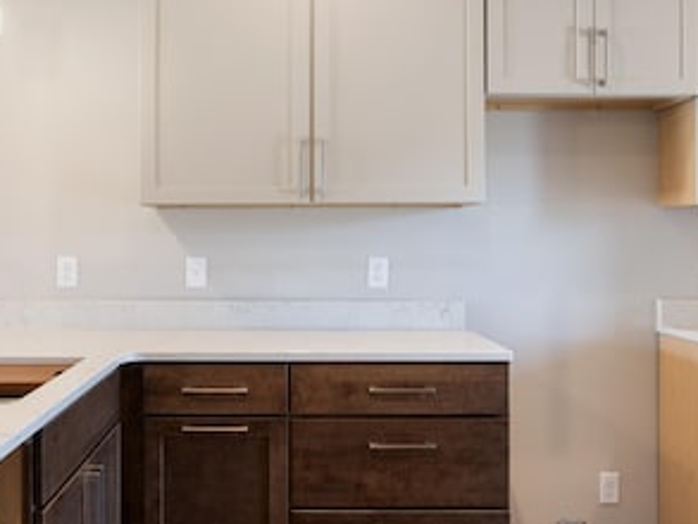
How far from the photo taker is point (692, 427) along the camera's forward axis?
9.79 feet

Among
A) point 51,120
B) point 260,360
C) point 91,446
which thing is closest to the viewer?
point 91,446

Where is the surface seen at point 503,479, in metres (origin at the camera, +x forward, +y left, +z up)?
(2.59, -0.45, -0.63)

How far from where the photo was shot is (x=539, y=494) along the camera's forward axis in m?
3.23

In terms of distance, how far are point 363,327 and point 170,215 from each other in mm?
797

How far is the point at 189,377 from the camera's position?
2.57 metres

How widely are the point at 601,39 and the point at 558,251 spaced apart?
779mm

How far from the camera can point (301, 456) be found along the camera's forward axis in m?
2.57

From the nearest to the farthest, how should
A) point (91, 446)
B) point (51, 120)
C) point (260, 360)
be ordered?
point (91, 446)
point (260, 360)
point (51, 120)

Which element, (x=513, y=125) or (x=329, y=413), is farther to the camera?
(x=513, y=125)

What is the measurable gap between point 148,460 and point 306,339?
62cm

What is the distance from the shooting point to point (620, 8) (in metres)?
2.84

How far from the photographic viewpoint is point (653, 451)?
3.26m

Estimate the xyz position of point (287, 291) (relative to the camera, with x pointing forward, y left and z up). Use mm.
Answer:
(3164, 224, -106)

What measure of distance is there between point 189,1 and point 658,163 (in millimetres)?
1748

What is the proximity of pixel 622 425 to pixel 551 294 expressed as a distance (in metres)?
0.55

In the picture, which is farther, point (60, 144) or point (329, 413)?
point (60, 144)

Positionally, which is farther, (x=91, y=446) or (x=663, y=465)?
(x=663, y=465)

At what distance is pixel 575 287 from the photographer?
323cm

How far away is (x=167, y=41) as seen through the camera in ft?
9.14

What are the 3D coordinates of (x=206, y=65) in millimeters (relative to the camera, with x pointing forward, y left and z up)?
(2791, 457, 627)

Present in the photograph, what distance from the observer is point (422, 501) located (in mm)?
2587

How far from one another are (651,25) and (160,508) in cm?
214
